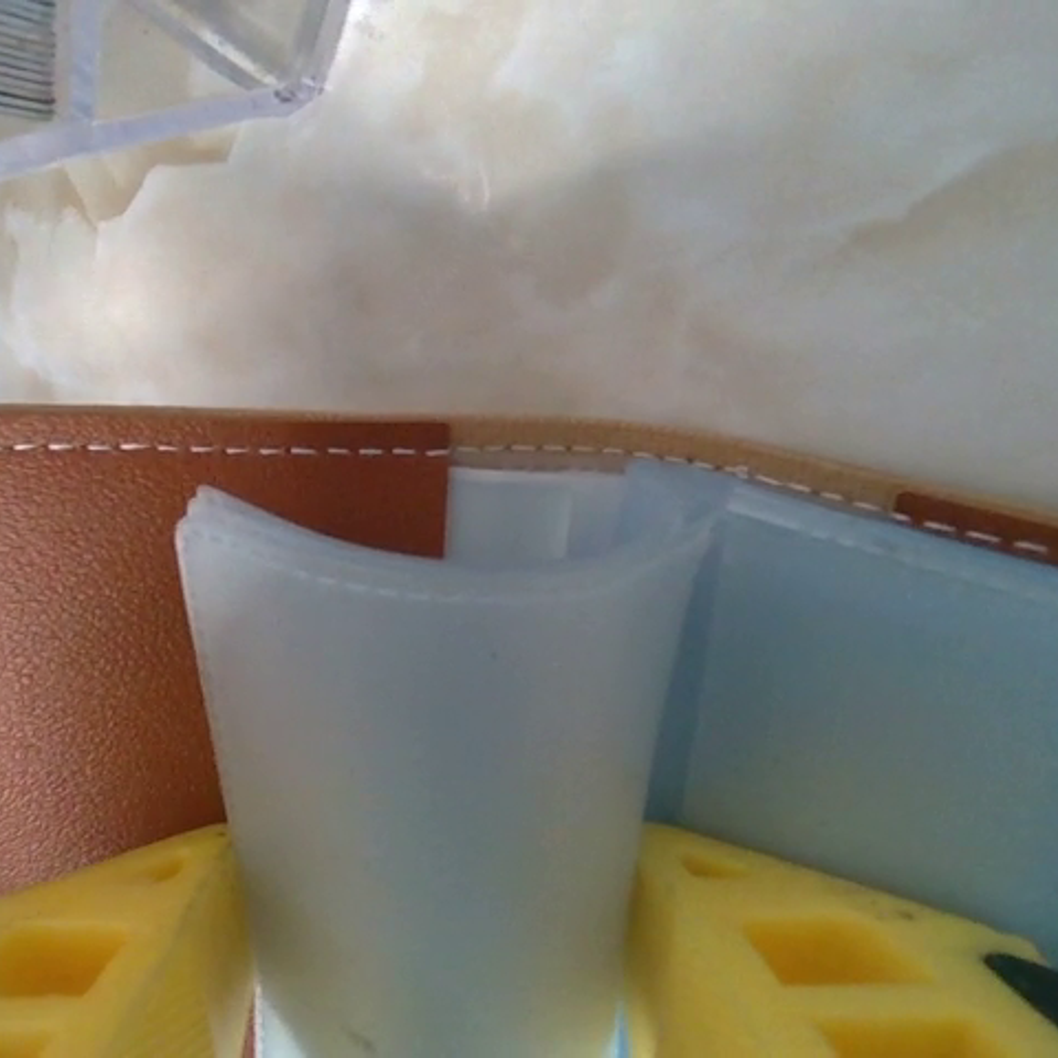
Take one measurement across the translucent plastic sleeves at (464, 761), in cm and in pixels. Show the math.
Physical size ~ 4.0 cm
Edge pixels: (217, 761), (651, 761)
Size in the image = 651 - 217 = 434 px
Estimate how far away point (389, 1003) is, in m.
0.078
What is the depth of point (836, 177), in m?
0.071
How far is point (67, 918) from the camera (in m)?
0.070
